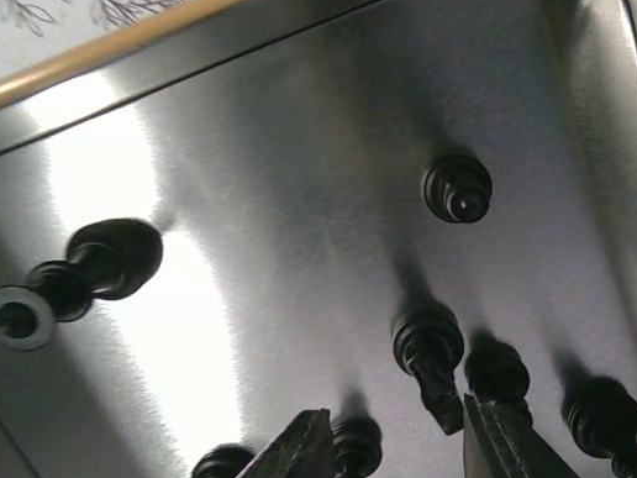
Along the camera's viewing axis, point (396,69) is 11.7 cm out.
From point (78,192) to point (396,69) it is 7.9 cm.
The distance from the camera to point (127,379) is 14.4 cm.
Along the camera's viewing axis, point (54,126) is 12.9 cm out.
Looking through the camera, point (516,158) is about 12.0 cm away.
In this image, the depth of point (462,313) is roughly 13.1 cm.
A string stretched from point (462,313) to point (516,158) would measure 4.1 cm.
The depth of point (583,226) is 12.2 cm.
